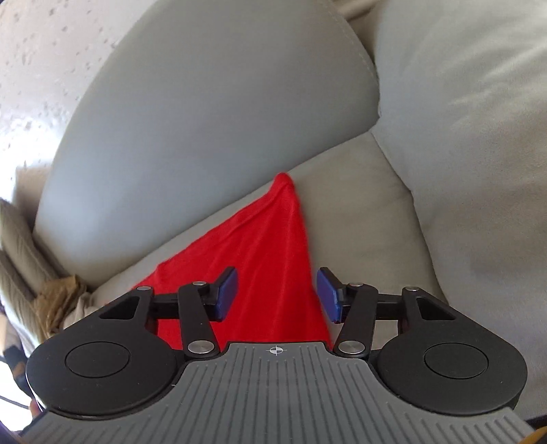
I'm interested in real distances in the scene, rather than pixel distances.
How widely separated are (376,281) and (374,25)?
0.239 m

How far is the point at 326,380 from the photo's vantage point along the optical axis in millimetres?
47

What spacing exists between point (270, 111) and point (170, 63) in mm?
123

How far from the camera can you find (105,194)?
33.6cm

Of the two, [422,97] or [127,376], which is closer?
[127,376]

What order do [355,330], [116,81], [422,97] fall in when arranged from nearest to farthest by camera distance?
[355,330] → [422,97] → [116,81]

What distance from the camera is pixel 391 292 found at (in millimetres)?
143

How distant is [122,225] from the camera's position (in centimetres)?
36.3

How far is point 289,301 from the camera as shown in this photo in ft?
0.566

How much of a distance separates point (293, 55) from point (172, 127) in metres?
0.151

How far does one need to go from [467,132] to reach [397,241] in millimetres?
84

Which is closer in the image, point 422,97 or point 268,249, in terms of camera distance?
point 422,97

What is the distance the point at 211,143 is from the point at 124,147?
13.2 centimetres

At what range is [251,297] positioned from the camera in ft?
0.634

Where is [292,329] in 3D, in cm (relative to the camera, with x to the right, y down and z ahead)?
(0.8, 7.5, 16.2)

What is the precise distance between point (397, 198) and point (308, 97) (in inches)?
4.84

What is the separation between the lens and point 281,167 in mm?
261

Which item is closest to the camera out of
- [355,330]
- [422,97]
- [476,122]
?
[355,330]

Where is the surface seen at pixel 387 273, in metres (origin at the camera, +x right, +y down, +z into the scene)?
(0.068, 0.035, 0.150)

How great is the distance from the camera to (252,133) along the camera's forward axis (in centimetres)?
24.6

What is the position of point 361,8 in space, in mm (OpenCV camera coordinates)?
(104, -270, 234)

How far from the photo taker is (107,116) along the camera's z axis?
26.0 cm
